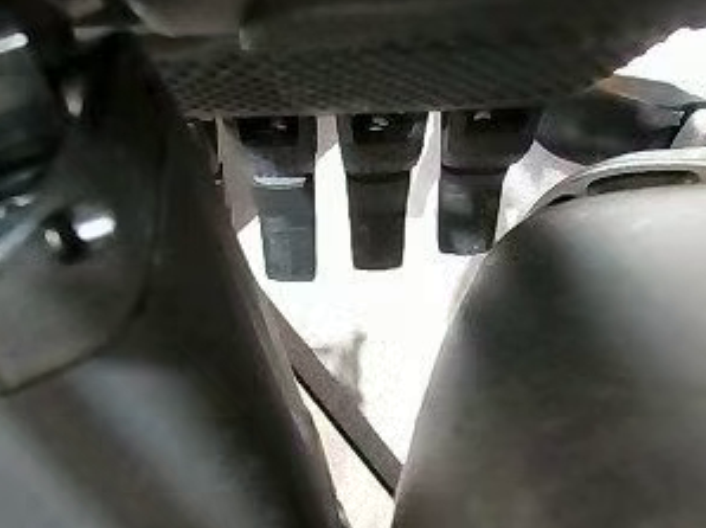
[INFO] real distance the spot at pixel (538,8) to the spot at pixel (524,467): 4.3cm
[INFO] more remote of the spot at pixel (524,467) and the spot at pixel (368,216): the spot at pixel (368,216)
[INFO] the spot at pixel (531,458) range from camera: 7.5cm
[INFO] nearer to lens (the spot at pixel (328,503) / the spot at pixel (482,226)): the spot at pixel (328,503)
